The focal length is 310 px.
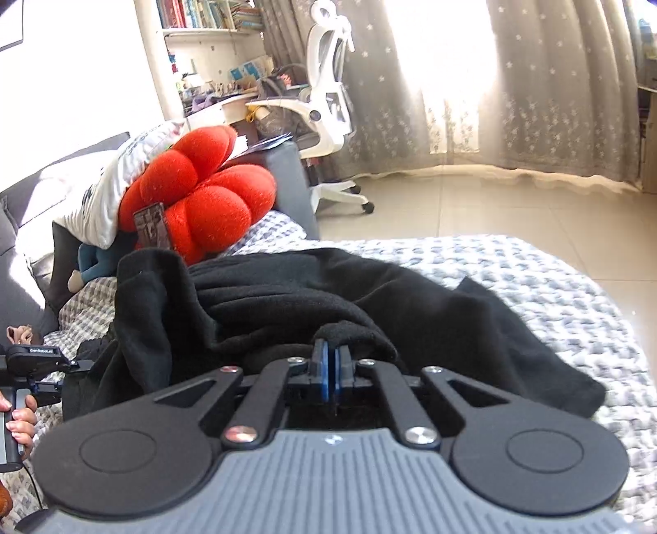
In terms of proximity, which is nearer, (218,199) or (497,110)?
(218,199)

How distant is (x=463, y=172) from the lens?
1766mm

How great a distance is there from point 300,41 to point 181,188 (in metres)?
1.687

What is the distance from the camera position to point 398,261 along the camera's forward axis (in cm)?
42.6

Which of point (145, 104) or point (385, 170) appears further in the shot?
point (385, 170)

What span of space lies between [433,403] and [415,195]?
5.519 feet

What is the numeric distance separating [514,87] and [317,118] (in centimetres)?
117.9

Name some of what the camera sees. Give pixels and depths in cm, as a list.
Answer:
- white office chair (328, 111): 120.9 cm

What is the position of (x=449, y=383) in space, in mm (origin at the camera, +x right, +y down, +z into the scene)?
(35, 33, 83)

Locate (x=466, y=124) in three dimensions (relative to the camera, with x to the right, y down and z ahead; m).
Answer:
(0.829, -0.910, 1.591)

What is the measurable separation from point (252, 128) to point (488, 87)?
1350 mm

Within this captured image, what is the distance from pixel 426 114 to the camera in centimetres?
165.8

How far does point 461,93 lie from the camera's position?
1.479 meters

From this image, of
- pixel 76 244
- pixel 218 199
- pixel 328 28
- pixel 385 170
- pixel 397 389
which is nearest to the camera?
pixel 397 389

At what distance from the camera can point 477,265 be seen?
376mm

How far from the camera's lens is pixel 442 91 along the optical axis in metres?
1.524

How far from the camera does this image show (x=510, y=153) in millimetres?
1513

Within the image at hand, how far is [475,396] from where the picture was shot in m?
0.077
